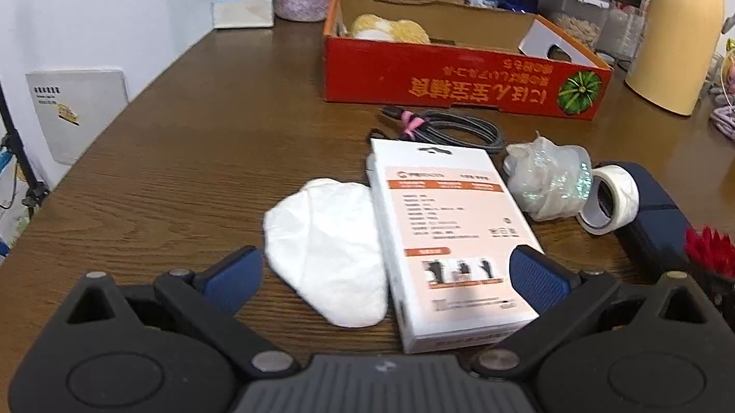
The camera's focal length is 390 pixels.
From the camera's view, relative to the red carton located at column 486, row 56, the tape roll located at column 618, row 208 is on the right.
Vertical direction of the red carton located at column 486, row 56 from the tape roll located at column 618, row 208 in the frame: up
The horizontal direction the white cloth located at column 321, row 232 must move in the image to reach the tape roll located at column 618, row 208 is right.
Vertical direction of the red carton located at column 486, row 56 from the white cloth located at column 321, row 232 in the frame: up
